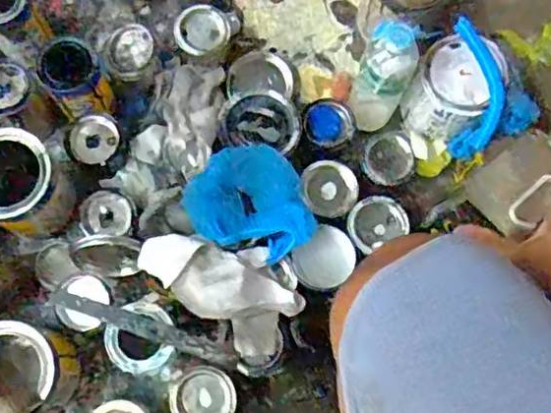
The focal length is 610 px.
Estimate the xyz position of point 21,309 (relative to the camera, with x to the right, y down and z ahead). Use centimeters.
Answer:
(-31.4, 12.7, 74.4)

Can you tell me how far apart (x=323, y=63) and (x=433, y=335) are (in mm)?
608

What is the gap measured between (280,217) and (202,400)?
0.748 feet

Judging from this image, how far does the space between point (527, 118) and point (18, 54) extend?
2.052 feet

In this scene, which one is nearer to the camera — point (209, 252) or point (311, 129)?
point (209, 252)

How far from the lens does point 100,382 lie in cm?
75.2

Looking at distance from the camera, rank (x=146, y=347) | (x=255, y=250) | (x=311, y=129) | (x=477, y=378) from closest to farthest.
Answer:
(x=477, y=378) < (x=146, y=347) < (x=255, y=250) < (x=311, y=129)

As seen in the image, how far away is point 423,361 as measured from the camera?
34.6 cm

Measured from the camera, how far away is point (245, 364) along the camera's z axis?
704 mm

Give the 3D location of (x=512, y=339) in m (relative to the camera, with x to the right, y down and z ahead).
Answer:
(0.130, 0.073, 0.341)

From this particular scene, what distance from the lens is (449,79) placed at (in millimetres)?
740

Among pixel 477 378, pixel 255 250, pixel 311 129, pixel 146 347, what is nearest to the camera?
pixel 477 378

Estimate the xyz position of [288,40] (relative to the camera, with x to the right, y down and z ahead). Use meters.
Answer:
(0.019, -0.241, 0.889)

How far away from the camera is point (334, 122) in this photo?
2.619 ft

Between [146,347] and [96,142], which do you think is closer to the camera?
[146,347]

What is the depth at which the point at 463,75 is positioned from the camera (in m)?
0.73

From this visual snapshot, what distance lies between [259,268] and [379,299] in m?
0.37

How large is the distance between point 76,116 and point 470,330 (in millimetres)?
577

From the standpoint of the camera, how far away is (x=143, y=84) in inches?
31.01

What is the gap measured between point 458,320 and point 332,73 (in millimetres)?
595

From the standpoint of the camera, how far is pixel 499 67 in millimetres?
731

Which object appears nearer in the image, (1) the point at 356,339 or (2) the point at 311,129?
(1) the point at 356,339

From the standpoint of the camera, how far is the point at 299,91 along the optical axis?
2.824ft
